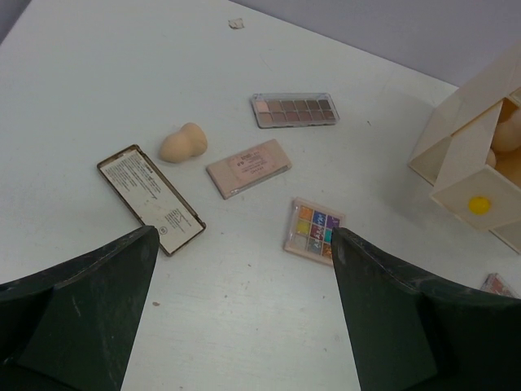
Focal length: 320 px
> On the horizontal interval spanning the centers of the colourful palette and the loose sponge, which end, right or left, is the colourful palette at?
right
> In the picture, is moving to the loose sponge from the centre a move towards or away from the right edge?
away from
